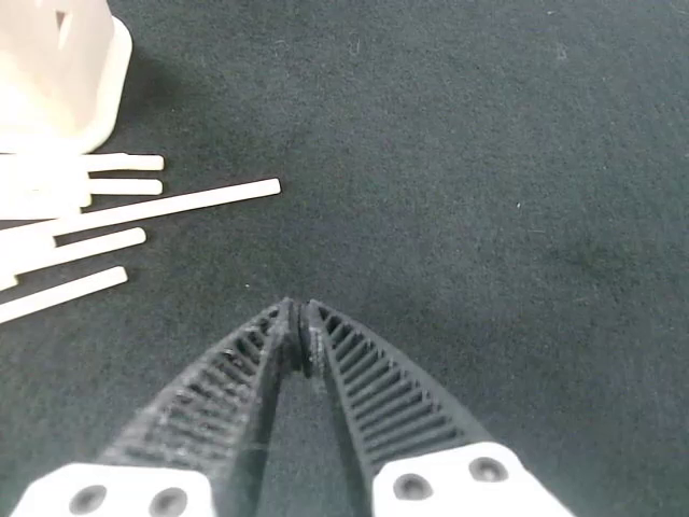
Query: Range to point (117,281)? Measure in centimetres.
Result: about 17.2cm
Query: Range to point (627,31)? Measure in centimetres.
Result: about 24.4cm
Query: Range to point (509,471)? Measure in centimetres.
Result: about 7.8cm
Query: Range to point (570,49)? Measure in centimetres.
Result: about 23.5cm
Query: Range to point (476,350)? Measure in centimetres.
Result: about 17.8cm
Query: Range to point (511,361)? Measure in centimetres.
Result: about 17.8cm
